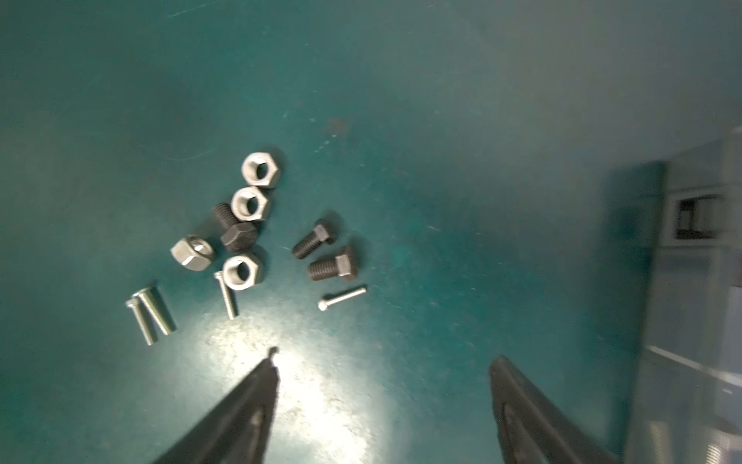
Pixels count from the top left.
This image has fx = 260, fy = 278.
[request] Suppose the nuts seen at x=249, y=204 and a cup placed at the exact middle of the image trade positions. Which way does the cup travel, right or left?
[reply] Left
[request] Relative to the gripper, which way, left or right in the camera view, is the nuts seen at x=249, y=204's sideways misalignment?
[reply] Left
